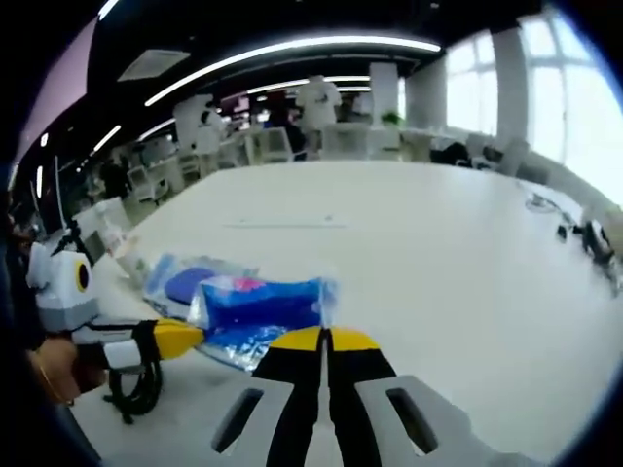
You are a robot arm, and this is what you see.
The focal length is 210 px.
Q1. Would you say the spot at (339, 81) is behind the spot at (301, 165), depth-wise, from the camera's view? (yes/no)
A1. Yes.

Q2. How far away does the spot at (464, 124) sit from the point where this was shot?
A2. 256 centimeters.

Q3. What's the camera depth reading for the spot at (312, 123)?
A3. 218 centimeters.

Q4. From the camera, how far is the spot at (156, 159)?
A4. 379 centimeters.

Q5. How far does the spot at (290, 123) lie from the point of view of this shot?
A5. 212 centimeters.

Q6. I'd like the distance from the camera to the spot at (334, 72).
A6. 412 centimeters.

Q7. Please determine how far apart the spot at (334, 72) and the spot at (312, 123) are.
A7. 356 centimeters.

